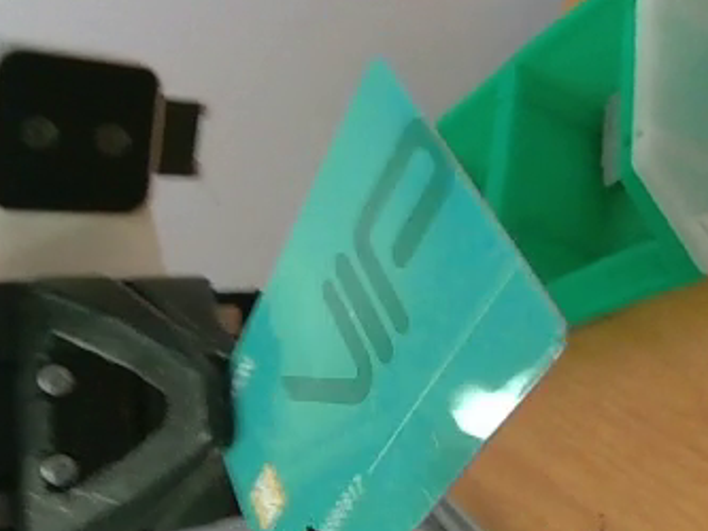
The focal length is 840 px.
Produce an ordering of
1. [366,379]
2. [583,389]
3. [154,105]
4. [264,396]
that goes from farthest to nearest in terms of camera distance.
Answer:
[583,389], [154,105], [264,396], [366,379]

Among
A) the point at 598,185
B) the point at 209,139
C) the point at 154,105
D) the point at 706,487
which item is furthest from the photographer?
the point at 209,139

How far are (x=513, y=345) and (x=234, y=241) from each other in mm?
624

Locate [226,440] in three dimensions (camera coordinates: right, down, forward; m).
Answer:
(-0.024, 0.033, 0.160)

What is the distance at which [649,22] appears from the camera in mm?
416

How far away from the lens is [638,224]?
19.21 inches

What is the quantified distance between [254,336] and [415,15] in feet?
1.999

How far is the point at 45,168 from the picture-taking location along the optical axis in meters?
0.226

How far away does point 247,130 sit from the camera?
69.1cm

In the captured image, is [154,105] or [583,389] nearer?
[154,105]

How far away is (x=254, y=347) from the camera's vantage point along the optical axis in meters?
0.152

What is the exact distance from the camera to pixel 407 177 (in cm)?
11.2

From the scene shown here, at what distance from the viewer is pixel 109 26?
0.645m

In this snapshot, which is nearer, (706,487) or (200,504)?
(200,504)

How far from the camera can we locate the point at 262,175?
702 mm

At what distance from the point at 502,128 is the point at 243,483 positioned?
1.322ft

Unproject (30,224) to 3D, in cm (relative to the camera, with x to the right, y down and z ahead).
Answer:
(-8.4, -1.1, 22.8)

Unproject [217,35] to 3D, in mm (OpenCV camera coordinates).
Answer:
(-104, -180, 669)

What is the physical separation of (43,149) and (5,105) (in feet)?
0.046

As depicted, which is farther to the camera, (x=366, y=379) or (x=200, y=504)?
(x=200, y=504)

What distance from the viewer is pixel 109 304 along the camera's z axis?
0.637ft

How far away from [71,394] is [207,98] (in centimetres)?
50.2

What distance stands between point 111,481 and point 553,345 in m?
0.124
